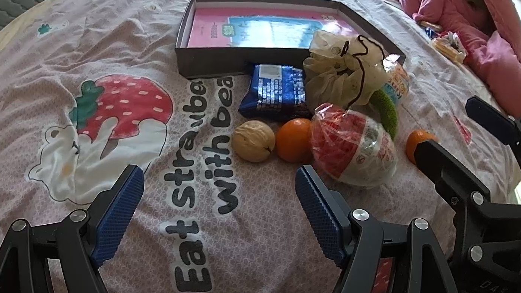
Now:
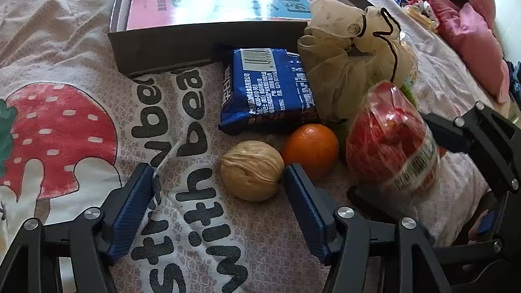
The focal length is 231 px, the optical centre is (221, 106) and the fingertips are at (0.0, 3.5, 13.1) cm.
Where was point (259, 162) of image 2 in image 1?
[253, 132]
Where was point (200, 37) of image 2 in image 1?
[236, 56]
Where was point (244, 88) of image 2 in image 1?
[257, 87]
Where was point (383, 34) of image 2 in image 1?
[360, 54]
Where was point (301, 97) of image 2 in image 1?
[296, 96]
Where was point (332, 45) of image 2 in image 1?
[325, 64]
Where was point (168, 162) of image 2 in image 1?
[202, 127]
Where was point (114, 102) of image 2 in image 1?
[174, 90]
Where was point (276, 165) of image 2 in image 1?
[265, 136]
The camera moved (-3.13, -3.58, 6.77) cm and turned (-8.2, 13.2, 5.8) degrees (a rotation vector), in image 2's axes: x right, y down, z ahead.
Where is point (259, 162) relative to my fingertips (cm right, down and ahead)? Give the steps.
Same point in image 1: (253, 132)
Lens distortion: small
Corrected for the turn = (253, 132) rotated by (8.2, -13.2, -5.8) degrees = (200, 98)
Shift in y = 98 - 162 = -64 px
Pixels from centre = 98 - 106 = -8 px
Depth = (focal length · move down - pixels from centre · move ahead) / shift = (231 · (-3.58) - (-8) · 6.77) / (-64) = (-826.98 - (-54.16)) / (-64) = -772.82 / (-64) = 12.1 cm
Right of the camera = (x - centre x) · depth / focal length = (259 - 221) · 12.1 / 231 = 2.0 cm
Down from the camera = (y - centre y) · depth / focal length = (162 - 106) · 12.1 / 231 = 2.9 cm
From the fingertips = (right, down, depth) - fingertips = (2.0, 2.9, 12.1) - (0.0, 3.5, 13.1) = (2.0, -0.6, -1.0) cm
Is that point where the fingertips would close? maybe
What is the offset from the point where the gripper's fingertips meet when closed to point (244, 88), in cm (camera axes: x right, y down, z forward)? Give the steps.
Same point in image 1: (257, 87)
Lens distortion: small
Corrected for the turn = (257, 87) rotated by (8.2, -13.2, -5.8) degrees = (200, 52)
Shift in x = 200 - 244 = -44 px
Pixels from centre = 200 - 221 = -21 px
Depth = (focal length · move right - pixels from centre · move ahead) / shift = (231 · (-3.13) - (-21) · 6.77) / (-44) = (-723.03 - (-142.17)) / (-44) = -580.86 / (-44) = 13.2 cm
Right of the camera = (x - centre x) · depth / focal length = (244 - 221) · 13.2 / 231 = 1.3 cm
Down from the camera = (y - centre y) · depth / focal length = (88 - 106) · 13.2 / 231 = -1.0 cm
From the fingertips = (right, down, depth) - fingertips = (1.3, -1.0, 13.2) - (0.0, 3.5, 13.1) = (1.3, -4.5, 0.1) cm
Is that point where the fingertips would close? no
